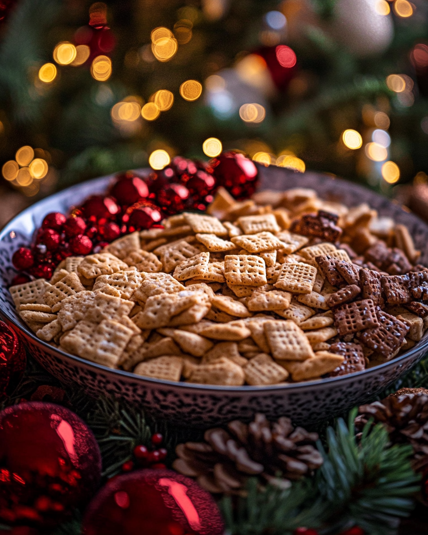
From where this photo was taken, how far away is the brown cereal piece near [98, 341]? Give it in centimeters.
About 32.3 cm.
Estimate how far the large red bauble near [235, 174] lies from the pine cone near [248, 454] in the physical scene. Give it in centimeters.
Close to 21.9 cm.
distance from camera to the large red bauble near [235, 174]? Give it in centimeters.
Roughly 46.4 cm from the viewpoint.
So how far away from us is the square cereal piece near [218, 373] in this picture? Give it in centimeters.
The camera is 30.8 cm from the square cereal piece near [218, 373].
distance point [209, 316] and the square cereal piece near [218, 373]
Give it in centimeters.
Just about 3.7 cm.
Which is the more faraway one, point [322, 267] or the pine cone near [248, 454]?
That would be point [322, 267].
